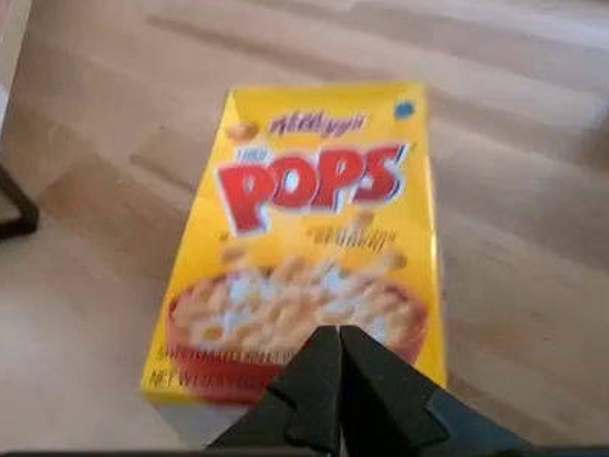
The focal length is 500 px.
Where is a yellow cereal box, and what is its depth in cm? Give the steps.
Pixel: (349, 252)
Edges: (181, 247), (435, 239)
Span in the image = √((435 − 181)² + (247 − 239)²) = 254 px
Real span ≈ 7.7 cm
Depth = focal length × real span ÷ span in the image = 500 × 7.7 ÷ 254 = 15.2 cm
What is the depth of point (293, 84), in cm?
24.7
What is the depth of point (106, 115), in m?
0.26
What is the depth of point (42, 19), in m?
0.33
